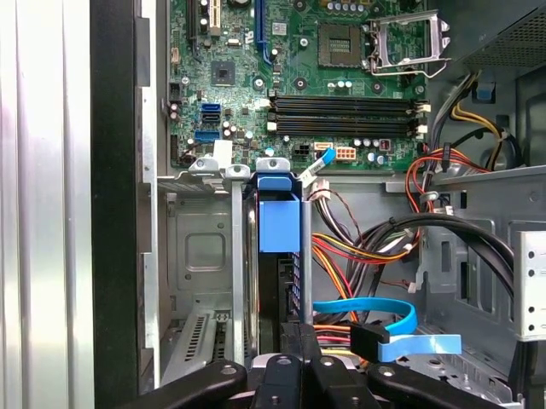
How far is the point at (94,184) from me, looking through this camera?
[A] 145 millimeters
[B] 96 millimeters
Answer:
[A]
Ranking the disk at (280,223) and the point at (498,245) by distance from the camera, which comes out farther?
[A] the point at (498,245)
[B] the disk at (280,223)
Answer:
[A]
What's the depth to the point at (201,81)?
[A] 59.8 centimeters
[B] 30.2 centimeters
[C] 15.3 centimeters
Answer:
[B]
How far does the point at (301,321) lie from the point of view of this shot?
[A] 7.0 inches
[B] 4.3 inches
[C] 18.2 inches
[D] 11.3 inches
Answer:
[A]
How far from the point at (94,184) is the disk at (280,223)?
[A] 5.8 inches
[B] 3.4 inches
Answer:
[B]
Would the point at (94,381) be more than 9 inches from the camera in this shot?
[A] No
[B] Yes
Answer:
[A]
